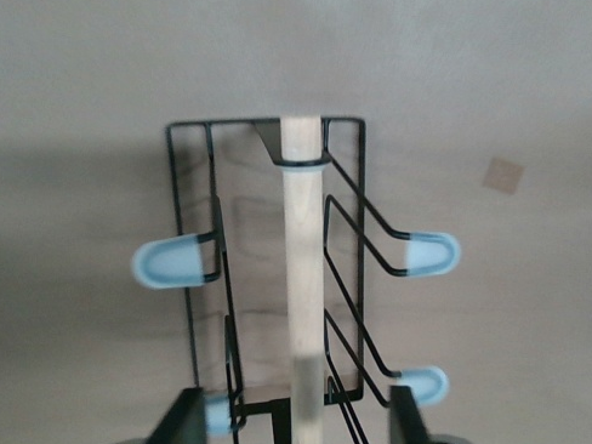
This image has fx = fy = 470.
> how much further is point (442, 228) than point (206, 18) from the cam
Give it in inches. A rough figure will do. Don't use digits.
two inches
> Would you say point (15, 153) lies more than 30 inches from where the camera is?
no
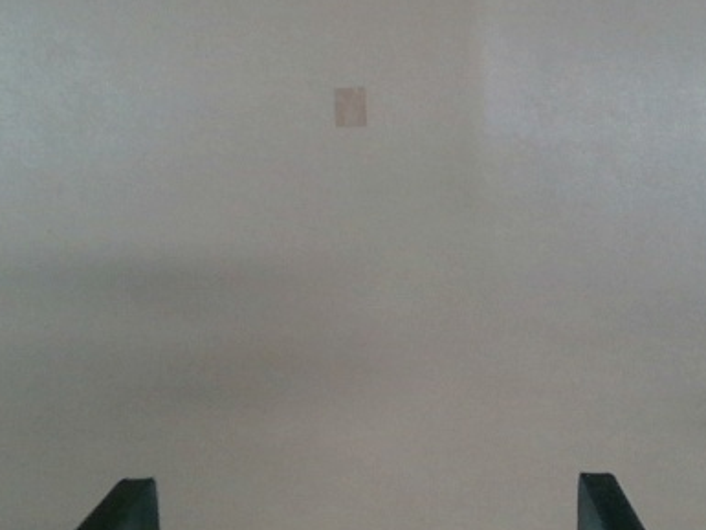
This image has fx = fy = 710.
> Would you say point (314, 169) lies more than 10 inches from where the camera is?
yes
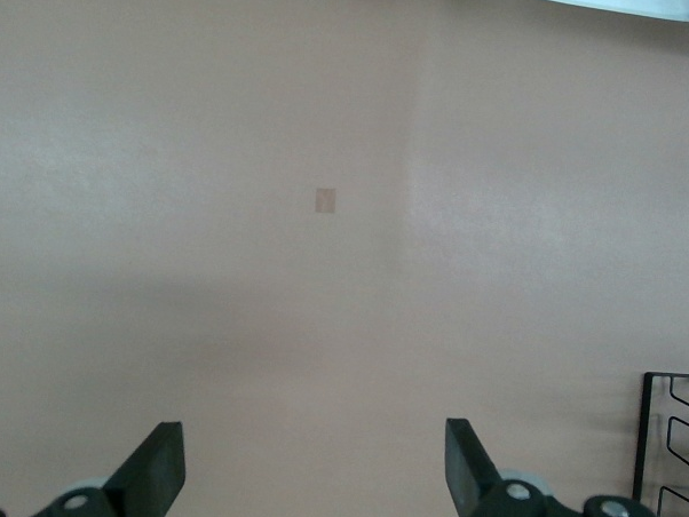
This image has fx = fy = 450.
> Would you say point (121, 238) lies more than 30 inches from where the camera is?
no
